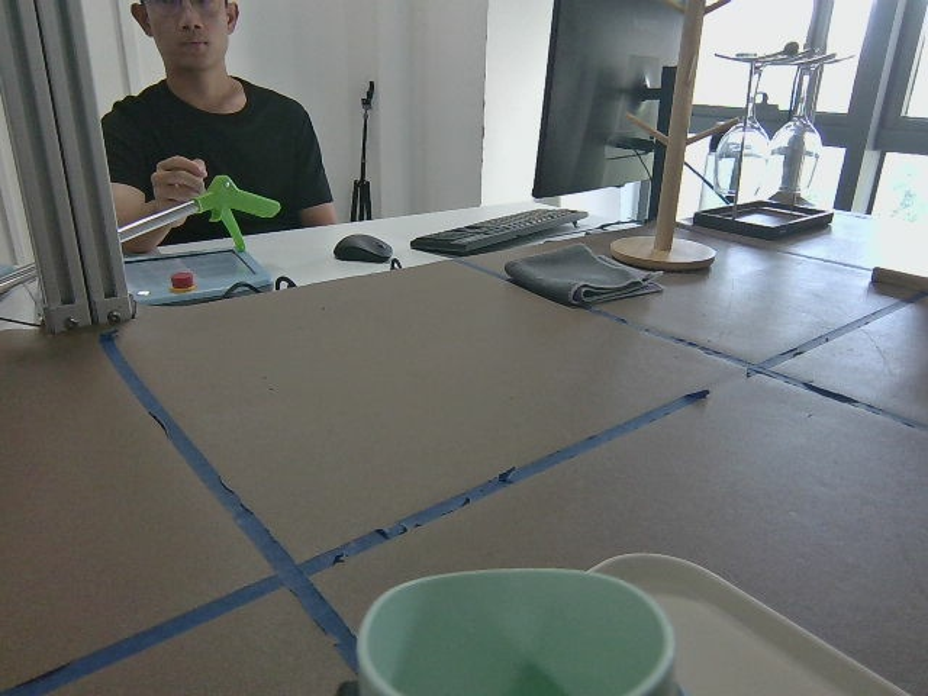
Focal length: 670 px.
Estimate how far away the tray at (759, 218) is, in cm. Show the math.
Physical size ≈ 22.7 cm
Edge pixels: (693, 219), (831, 219)
Size in the image = 831 − 693 = 138 px
Depth = focal length × physical size / size in the image = 670 × 22.7 / 138 = 110.2 cm
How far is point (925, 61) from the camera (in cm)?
222.2
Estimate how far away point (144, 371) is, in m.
0.499
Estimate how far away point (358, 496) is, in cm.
36.1
